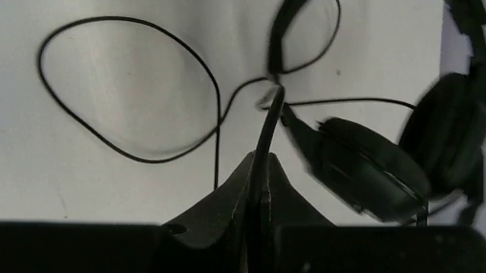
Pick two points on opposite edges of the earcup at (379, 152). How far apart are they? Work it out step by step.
True span ≈ 7.6 cm
Edge pixels: (331, 118), (429, 188)
Span in pixels = √((429 − 331)² + (188 − 118)²) = 120 px
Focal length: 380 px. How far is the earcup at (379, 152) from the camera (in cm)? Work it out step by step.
Distance = focal length × true span / span in pixels = 380 × 7.6 / 120 = 24.1 cm
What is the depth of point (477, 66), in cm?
26.1
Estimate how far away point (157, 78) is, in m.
0.34
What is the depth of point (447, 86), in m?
0.26
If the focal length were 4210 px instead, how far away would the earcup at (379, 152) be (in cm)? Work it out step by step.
Distance = focal length × true span / span in pixels = 4210 × 7.6 / 120 = 266.6 cm
